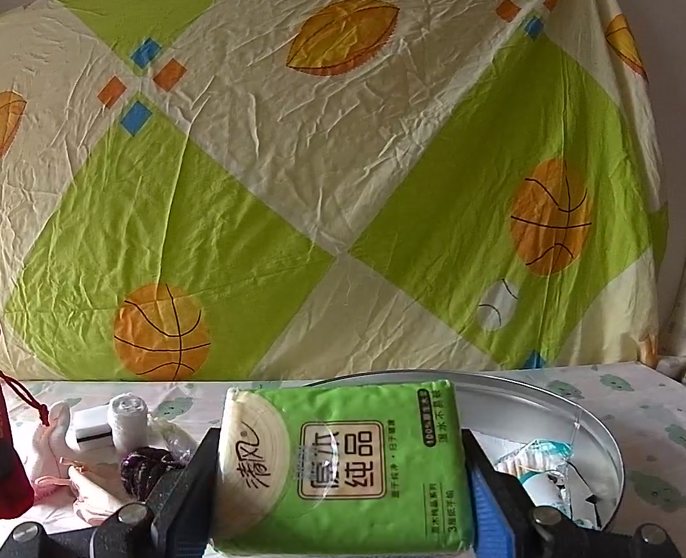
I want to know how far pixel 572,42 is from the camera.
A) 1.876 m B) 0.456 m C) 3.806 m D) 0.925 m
B)
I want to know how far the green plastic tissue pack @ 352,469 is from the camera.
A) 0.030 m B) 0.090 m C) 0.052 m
B)
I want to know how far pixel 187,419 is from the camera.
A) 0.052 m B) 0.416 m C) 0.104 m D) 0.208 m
B)
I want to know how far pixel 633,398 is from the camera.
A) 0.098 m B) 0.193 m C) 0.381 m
C)
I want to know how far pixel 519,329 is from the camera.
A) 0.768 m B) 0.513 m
B)
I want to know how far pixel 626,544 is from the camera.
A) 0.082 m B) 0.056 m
B)
